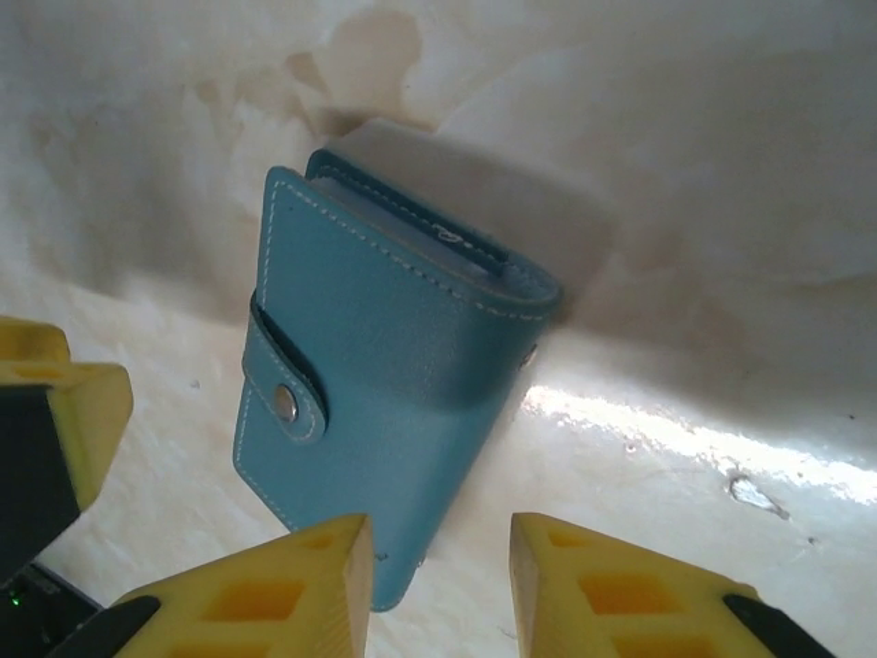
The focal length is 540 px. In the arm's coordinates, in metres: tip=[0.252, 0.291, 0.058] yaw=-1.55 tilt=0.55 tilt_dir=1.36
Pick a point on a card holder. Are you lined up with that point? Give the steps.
Card holder: at (398, 321)
Spot straight below the gripper: (539, 424)
Error right in the image: about -0.023 m
Error up in the image: about 0.029 m
Image right, in the arm's axes = (cos(yaw), sin(yaw)) = (cos(-1.55), sin(-1.55)) = (0.021, -1.000)
Image up, in the arm's axes = (-sin(yaw), cos(yaw)) = (1.000, 0.021)
Move = error right * image right + error up * image up = -0.023 * (0.021, -1.000) + 0.029 * (1.000, 0.021) = (0.029, 0.024) m
Target = tip + move = (0.252, 0.291) + (0.029, 0.024) = (0.281, 0.315) m
Distance to move = sqrt(0.029^2 + 0.024^2) = 0.038 m
Lined up (within 0.02 m)? 0.038 >= 0.02, so no
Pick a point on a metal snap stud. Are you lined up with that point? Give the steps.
Metal snap stud: at (284, 400)
Spot straight below the gripper: (539, 424)
Error right in the image: about -0.059 m
Error up in the image: about 0.003 m
Image right, in the arm's axes = (cos(yaw), sin(yaw)) = (cos(-1.55), sin(-1.55)) = (0.021, -1.000)
Image up, in the arm's axes = (-sin(yaw), cos(yaw)) = (1.000, 0.021)
Move = error right * image right + error up * image up = -0.059 * (0.021, -1.000) + 0.003 * (1.000, 0.021) = (0.002, 0.059) m
Target = tip + move = (0.252, 0.291) + (0.002, 0.059) = (0.254, 0.350) m
Distance to move = sqrt(0.002^2 + 0.059^2) = 0.059 m
Lined up (within 0.02 m)? 0.059 >= 0.02, so no
